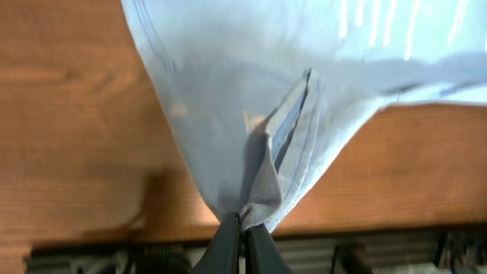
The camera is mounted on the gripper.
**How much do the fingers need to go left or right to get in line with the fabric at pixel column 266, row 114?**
Measured left/right from the fingertips, the fabric at pixel column 266, row 114 sits 0.027 meters right.

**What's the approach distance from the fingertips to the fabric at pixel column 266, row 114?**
The fabric at pixel column 266, row 114 lies ahead of the gripper tips, along the gripper axis, by 0.210 meters.

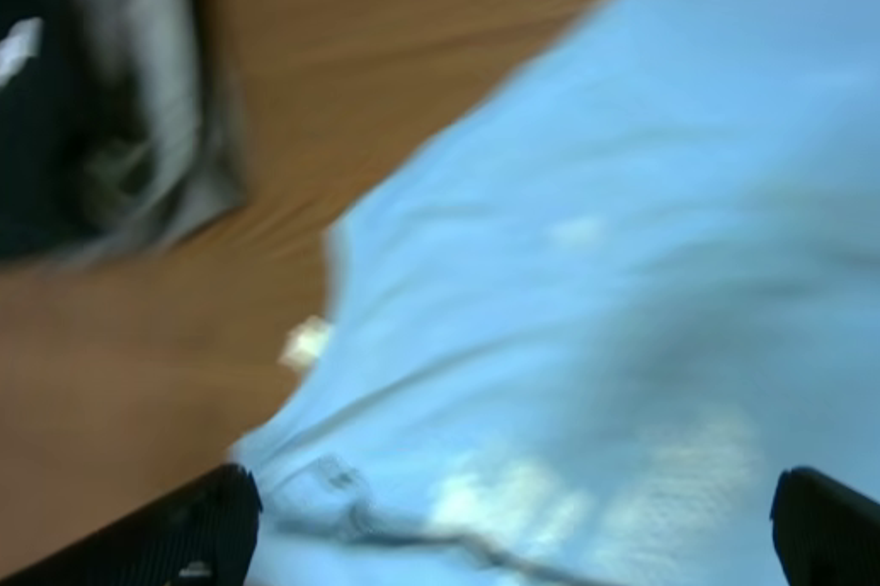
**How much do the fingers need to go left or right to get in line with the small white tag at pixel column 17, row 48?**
Measured left/right from the fingertips, the small white tag at pixel column 17, row 48 sits 0.312 meters left.

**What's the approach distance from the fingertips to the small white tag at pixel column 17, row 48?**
The small white tag at pixel column 17, row 48 lies ahead of the gripper tips, along the gripper axis, by 0.301 meters.

